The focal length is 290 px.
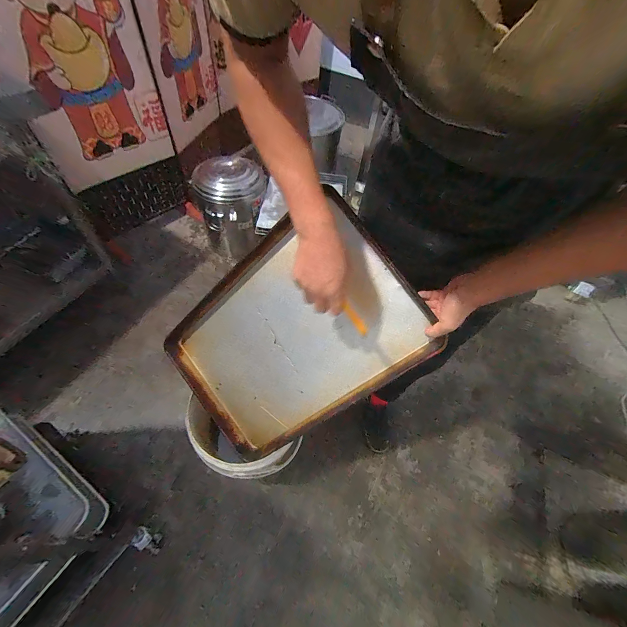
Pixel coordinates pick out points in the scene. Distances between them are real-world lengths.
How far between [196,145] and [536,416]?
2.200 metres

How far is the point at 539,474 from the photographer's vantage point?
1.131m

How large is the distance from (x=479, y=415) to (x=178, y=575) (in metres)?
1.201

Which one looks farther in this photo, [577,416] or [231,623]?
[577,416]

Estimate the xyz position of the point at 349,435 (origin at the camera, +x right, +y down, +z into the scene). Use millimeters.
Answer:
(137, 464, 1116)

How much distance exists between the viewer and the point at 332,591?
0.869 meters

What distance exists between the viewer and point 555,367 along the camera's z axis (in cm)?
144.3

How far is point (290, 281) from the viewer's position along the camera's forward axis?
0.693 m

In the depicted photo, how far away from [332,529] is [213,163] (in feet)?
5.135

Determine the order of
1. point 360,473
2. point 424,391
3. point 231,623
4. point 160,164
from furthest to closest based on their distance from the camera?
1. point 160,164
2. point 424,391
3. point 360,473
4. point 231,623

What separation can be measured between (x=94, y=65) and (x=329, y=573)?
192.3cm

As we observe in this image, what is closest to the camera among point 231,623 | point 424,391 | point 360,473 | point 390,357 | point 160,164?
point 390,357

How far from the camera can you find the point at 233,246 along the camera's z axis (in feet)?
5.032

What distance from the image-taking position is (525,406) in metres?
1.314

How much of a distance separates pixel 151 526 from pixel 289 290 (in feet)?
2.659

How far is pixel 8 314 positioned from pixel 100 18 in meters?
1.069

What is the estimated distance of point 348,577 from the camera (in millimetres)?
886

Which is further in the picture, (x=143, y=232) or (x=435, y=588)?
(x=143, y=232)

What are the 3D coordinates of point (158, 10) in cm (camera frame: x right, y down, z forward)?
(-61.3, -119.6, 115.4)

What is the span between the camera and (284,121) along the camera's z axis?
0.405 meters

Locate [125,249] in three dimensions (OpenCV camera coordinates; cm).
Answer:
(-96.3, -33.0, 150.1)

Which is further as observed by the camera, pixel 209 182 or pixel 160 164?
pixel 160 164

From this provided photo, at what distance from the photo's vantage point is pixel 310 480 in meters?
1.024
